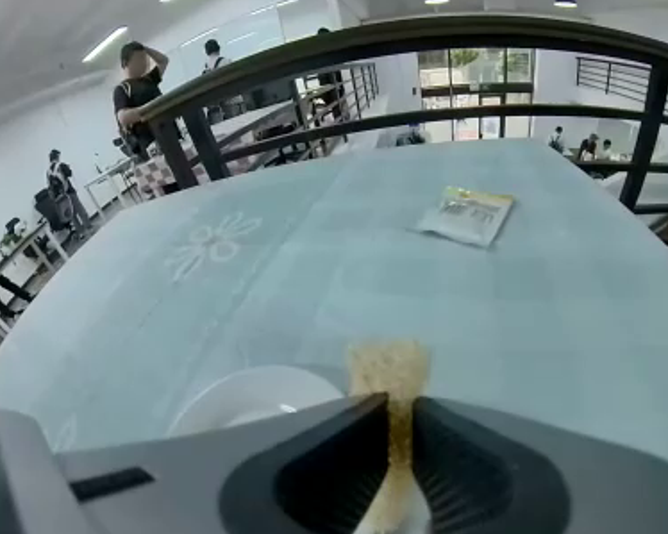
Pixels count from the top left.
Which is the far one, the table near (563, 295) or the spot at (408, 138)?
spot at (408, 138)
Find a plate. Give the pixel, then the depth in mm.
(245, 399), 182 mm
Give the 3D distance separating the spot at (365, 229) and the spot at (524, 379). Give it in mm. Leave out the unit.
228
